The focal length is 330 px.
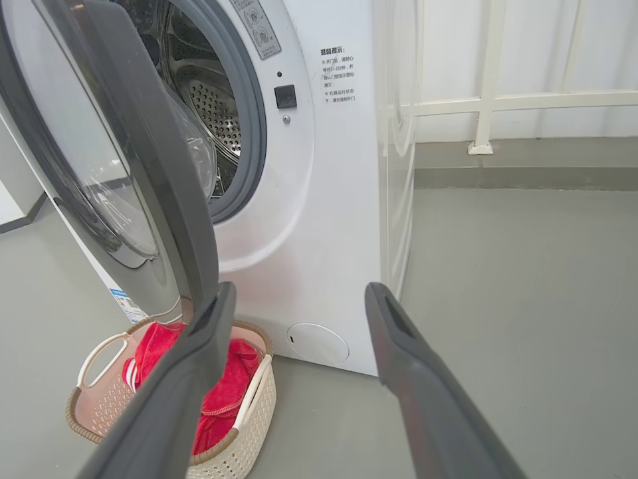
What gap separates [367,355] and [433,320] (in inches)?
7.44

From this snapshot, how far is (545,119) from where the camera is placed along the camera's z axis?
981 millimetres

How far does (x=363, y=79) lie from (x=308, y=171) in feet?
0.361

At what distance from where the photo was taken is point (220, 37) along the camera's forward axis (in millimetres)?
305

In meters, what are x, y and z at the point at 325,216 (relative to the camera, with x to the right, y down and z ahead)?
(0.008, -0.026, 0.368)

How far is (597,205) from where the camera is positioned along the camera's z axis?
0.834 metres

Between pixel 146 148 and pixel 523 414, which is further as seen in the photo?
pixel 523 414

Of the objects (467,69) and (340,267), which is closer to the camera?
(340,267)

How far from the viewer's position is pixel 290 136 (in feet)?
1.129

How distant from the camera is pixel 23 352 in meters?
0.671

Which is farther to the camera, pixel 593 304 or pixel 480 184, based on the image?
pixel 480 184

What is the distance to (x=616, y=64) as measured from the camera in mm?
818

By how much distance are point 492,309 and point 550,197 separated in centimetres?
47.1

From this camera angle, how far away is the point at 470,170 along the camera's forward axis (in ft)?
3.090

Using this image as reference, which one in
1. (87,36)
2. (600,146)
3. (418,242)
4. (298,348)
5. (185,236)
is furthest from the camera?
(600,146)

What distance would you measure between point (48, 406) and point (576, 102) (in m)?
1.378

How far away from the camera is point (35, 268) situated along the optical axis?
961mm

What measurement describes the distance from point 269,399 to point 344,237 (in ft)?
0.837

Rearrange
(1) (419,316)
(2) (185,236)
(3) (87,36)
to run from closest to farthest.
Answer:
(3) (87,36), (2) (185,236), (1) (419,316)

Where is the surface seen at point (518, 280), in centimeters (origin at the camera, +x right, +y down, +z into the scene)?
(39.1, 8.0, 66.8)

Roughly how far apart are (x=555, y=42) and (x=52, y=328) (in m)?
1.427

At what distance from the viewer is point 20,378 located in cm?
61.4

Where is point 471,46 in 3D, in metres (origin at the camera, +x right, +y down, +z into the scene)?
(0.397, -0.502, 0.864)
